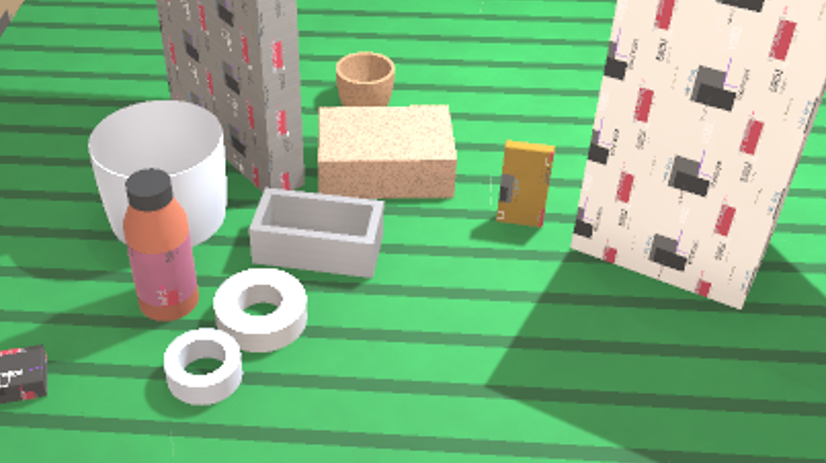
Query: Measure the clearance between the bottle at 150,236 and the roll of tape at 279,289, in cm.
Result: 2 centimetres
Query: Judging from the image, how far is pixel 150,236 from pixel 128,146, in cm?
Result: 16 centimetres
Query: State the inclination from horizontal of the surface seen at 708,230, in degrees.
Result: 90 degrees
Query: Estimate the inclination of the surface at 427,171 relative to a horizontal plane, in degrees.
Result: 89 degrees
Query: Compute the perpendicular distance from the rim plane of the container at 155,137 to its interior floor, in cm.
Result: 7 centimetres
